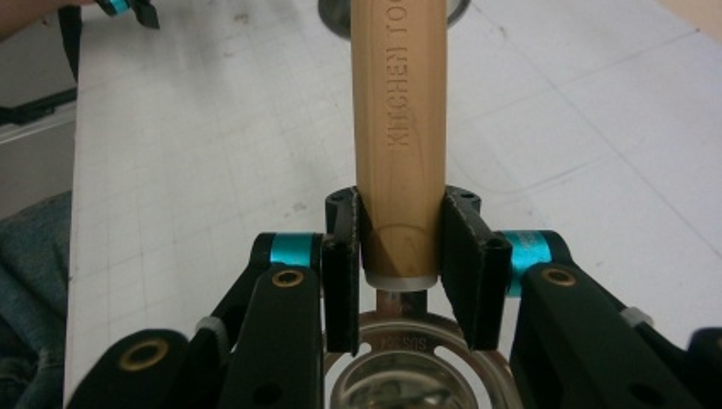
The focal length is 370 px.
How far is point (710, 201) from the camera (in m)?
0.219
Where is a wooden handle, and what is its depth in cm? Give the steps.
Location: (397, 26)
Opposite edges: (356, 145), (445, 145)
Span in pixels = 445 - 356 = 89 px
Real span ≈ 2.4 cm
Distance = focal length × real span / span in pixels = 370 × 2.4 / 89 = 10.0 cm
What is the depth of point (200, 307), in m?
0.223
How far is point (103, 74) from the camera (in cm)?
35.6
